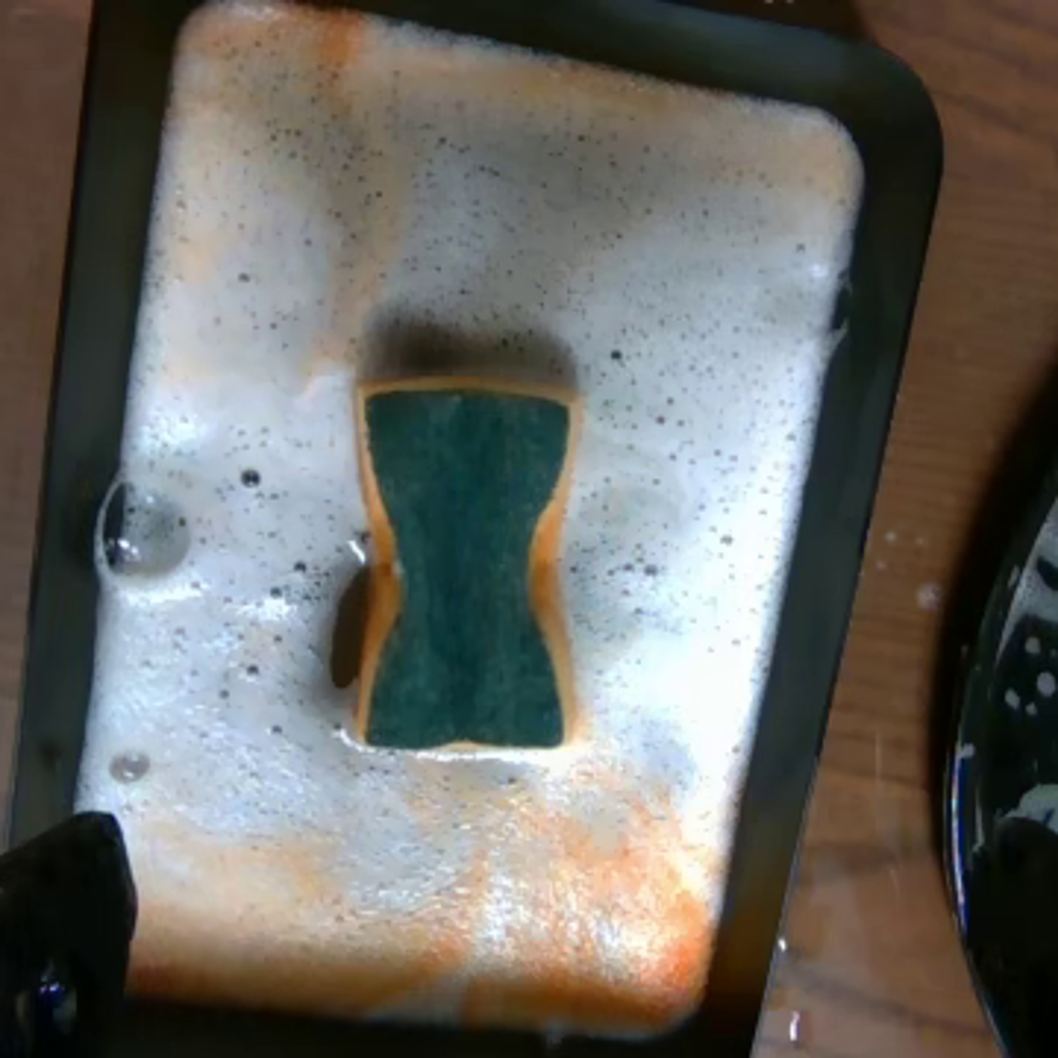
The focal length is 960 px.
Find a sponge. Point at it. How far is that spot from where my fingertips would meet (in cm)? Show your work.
Where the fingertips would meet: at (545, 869), depth ≈ 9.5 cm
Sponge: at (462, 565), depth ≈ 22.7 cm
Ahead = object depth - fingertip depth = 22.7 - 9.5 = 13.2 cm
Right of the fingertips ≈ -2.1 cm
Down from the fingertips ≈ -2.6 cm
Total distance = sqrt(ahead^2 + right^2 + down^2) = sqrt(13.2^2 + (-2.1)^2 + (-2.6)^2) = 13.6 cm
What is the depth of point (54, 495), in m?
0.24
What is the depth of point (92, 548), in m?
0.24
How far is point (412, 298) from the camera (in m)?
0.24
